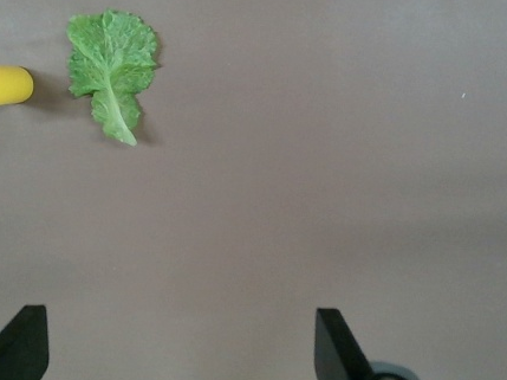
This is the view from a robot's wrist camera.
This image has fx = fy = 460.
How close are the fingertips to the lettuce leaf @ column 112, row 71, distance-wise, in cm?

~44.7 cm

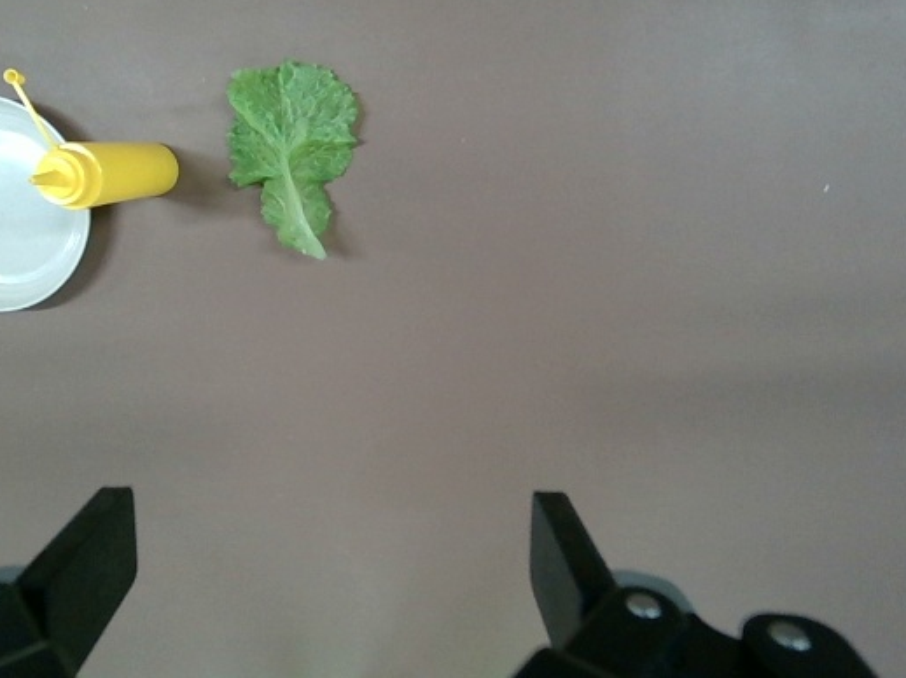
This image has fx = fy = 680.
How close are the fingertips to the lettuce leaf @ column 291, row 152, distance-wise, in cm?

~44.2 cm

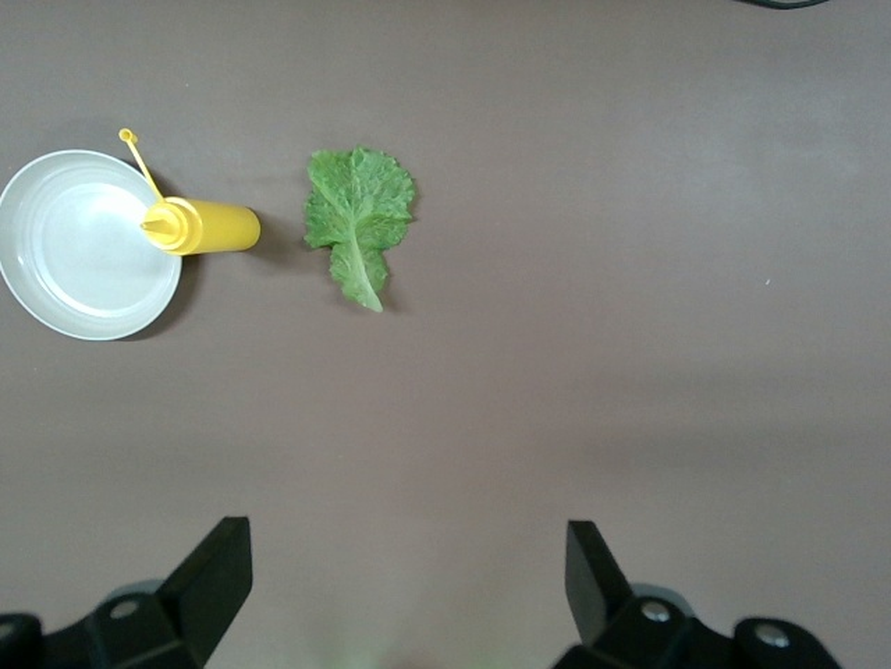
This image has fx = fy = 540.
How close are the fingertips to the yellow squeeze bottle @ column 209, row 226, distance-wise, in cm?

~39.2 cm

